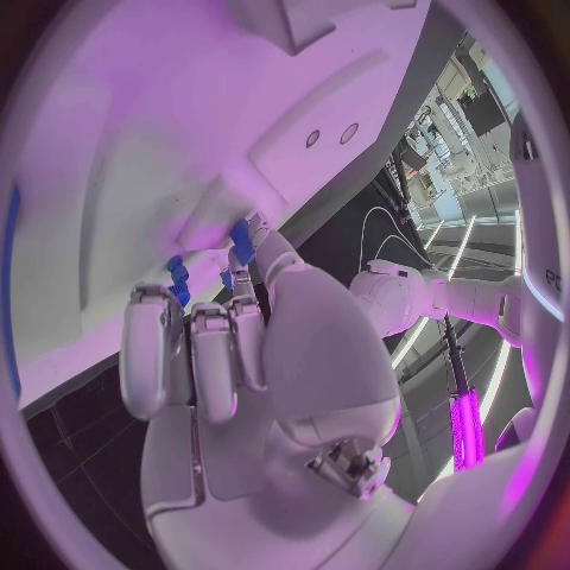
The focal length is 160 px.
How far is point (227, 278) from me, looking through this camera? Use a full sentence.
From the viewpoint of this photo, point (227, 278) is 21.3 centimetres away.
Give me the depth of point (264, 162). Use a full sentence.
The distance from the camera to point (264, 162) is 8.8 centimetres.
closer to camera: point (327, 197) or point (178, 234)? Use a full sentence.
Point (327, 197) and point (178, 234) differ in depth, and the closer of them is point (178, 234).
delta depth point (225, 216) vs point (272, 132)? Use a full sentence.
Relative to point (272, 132), point (225, 216) is further back by 3.4 centimetres.
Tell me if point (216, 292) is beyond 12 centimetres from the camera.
yes
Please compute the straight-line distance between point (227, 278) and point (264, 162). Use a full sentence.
Point (227, 278) and point (264, 162) sit about 15.0 centimetres from each other.
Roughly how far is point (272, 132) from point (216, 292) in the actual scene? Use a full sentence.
Measured point to point, point (272, 132) and point (216, 292) are 26.4 centimetres apart.
